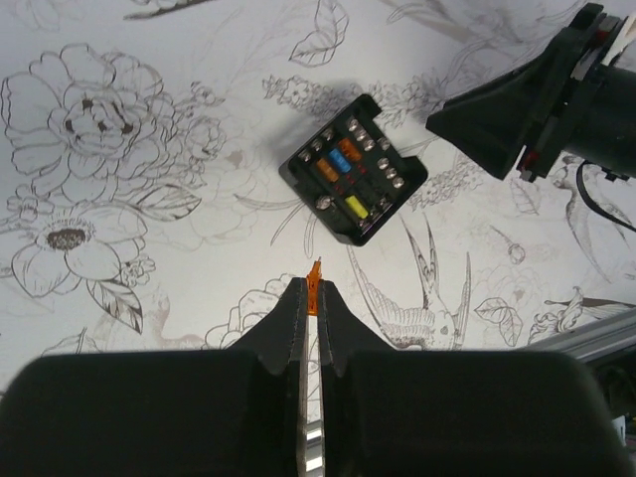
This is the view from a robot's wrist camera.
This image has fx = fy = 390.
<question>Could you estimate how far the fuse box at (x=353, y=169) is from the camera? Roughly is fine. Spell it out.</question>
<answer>Three hundred one millimetres.</answer>
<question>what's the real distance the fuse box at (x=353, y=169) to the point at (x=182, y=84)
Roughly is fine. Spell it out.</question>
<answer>One hundred forty millimetres.</answer>
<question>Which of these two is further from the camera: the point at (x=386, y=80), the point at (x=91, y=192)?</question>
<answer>The point at (x=386, y=80).</answer>
